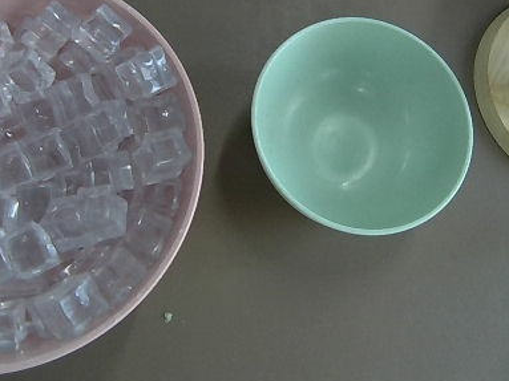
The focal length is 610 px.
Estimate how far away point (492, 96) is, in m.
0.429
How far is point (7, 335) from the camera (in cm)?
29.1
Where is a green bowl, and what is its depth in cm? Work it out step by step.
Location: (360, 120)
Opposite edges: (253, 126), (471, 126)
Size in the image = 471 - 253 = 218 px
Real size ≈ 13.3 cm
Distance = focal length × real size / size in the image = 610 × 13.3 / 218 = 37.2 cm
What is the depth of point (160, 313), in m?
0.371
